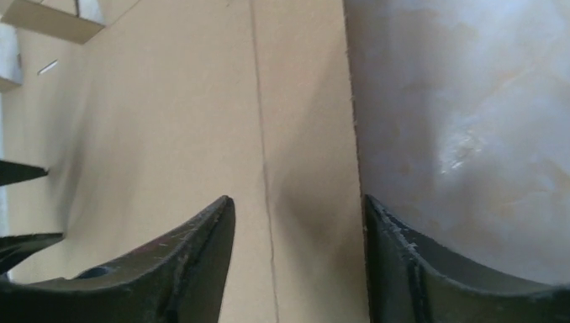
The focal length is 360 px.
Q: What depth would a depth sensor at the camera report for the cardboard at x=160, y=117? Give it in cm.
A: Approximately 24.8 centimetres.
Q: So which is further, the bare tabletop at x=497, y=117 or point x=92, y=321?
A: the bare tabletop at x=497, y=117
Q: Say whether point x=289, y=253 sits closer to the lens than point x=377, y=163 does.
A: no
Q: Does point x=385, y=18 lie farther from the camera than point x=546, y=128?
A: yes
Q: Point x=93, y=2: more than 14 centimetres from the lens or not?
A: yes
